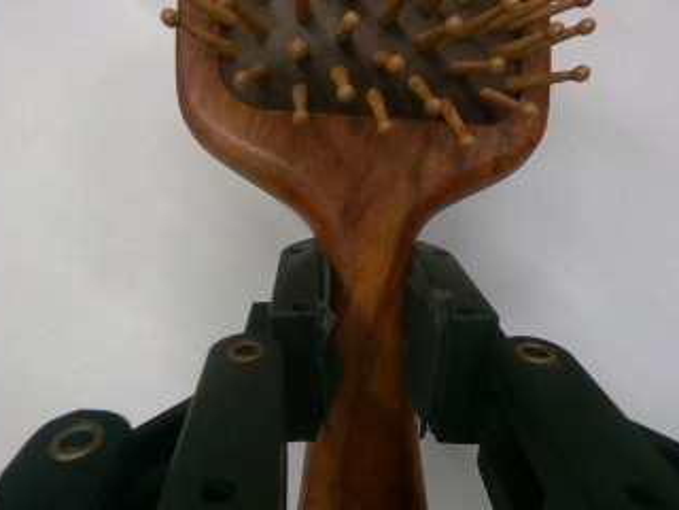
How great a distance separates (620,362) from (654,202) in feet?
0.255

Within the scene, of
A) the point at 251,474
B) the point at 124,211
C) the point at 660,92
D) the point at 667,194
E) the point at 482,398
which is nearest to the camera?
the point at 251,474

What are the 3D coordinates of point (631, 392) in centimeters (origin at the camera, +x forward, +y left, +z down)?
(17.2, -10.6, 5.0)

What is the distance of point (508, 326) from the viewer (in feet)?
0.587

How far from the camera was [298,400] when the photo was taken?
0.237 ft

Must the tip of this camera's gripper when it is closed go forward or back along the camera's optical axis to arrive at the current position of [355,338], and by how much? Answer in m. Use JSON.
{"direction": "back", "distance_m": 0.030}

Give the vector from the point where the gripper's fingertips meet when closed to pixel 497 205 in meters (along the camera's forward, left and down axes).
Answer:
(0.088, -0.064, -0.028)

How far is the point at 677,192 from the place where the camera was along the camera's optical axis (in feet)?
0.692

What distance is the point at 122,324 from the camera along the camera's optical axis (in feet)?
0.548

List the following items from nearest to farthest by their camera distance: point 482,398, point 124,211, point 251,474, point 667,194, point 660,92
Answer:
point 251,474, point 482,398, point 124,211, point 667,194, point 660,92

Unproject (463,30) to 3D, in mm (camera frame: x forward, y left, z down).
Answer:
(86, -23, -41)

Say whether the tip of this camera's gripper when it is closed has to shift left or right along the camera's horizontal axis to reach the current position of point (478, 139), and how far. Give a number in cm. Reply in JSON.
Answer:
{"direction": "right", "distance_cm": 2.3}

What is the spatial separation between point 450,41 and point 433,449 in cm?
12.8

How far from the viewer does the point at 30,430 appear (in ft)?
0.492

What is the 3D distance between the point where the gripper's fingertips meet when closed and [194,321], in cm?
8.3

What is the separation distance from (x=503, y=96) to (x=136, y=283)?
145 mm

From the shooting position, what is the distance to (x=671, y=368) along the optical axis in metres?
0.177

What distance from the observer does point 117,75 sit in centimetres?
21.4

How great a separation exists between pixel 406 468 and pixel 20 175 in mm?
197

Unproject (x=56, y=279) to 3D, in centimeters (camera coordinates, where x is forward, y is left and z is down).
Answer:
(17.2, 10.9, 0.9)

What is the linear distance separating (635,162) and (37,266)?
26.1 cm

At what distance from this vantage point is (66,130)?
19.9 cm

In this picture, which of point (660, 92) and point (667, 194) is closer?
point (667, 194)

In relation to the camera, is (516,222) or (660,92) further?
(660,92)

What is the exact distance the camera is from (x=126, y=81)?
213 mm

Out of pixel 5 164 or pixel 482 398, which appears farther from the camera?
pixel 5 164

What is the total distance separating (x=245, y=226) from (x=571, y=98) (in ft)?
0.558
